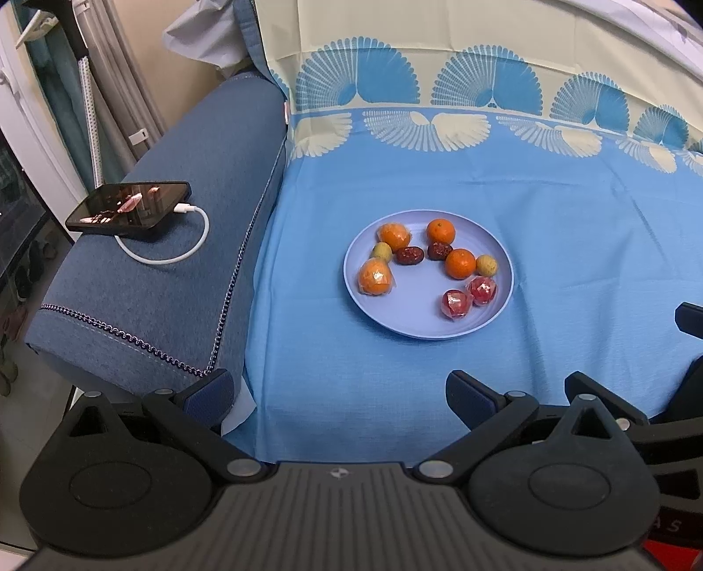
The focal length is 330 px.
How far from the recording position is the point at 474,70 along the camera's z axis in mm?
542

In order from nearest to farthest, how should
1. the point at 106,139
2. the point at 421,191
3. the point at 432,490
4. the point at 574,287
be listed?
1. the point at 432,490
2. the point at 574,287
3. the point at 421,191
4. the point at 106,139

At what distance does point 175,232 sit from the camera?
0.28 m

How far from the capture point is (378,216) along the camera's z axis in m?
0.46

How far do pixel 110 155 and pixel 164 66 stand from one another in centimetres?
34.6

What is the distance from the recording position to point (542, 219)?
1.358 ft

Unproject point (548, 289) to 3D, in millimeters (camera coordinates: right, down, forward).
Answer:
(248, -4, 338)

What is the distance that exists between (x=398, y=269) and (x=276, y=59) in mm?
544

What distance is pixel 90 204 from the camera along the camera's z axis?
28.6 centimetres

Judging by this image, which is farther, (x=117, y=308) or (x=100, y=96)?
(x=100, y=96)

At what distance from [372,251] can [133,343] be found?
0.930 feet

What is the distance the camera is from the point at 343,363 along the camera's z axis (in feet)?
1.08

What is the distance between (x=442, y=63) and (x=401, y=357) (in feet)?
2.01

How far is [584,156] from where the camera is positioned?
49.9 centimetres

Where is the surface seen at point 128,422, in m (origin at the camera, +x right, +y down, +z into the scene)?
(-0.064, 0.039, 0.077)

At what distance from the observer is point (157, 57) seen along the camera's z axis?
68.3 cm

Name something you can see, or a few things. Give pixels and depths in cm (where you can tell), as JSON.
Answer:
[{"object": "lavender plate", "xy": [408, 316], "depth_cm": 34.8}, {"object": "black phone", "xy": [129, 206], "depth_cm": 27.4}, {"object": "white charging cable", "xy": [177, 259]}]

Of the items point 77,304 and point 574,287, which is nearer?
point 77,304
